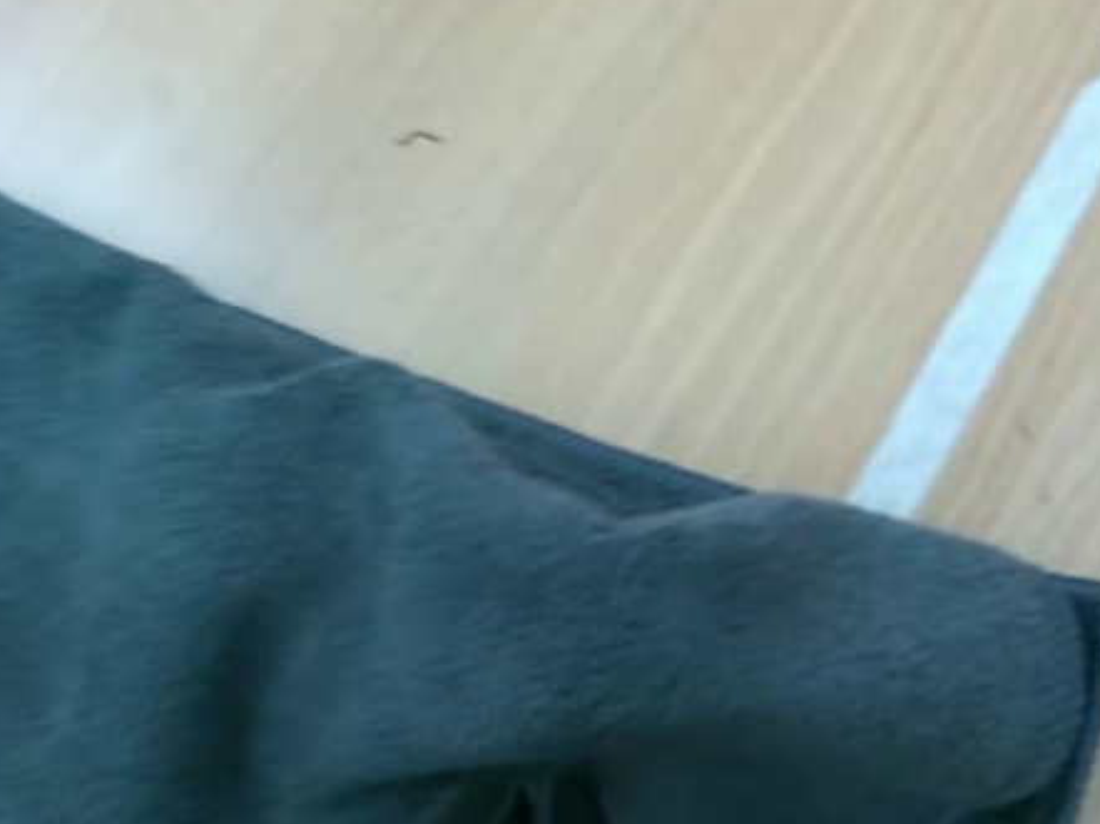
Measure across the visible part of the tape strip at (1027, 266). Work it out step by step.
Actual size ≈ 1.2 cm
Edge pixels: (992, 246), (1048, 278)
Apparent size = sqrt((1048 - 992)^2 + (278 - 246)^2) = 64 px
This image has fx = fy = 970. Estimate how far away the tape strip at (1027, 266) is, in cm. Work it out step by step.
Depth = focal length * actual size / apparent size = 970 * 1.2 / 64 = 18.2 cm
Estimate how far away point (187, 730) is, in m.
0.165
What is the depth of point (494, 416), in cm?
19.1
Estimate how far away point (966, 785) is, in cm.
14.3
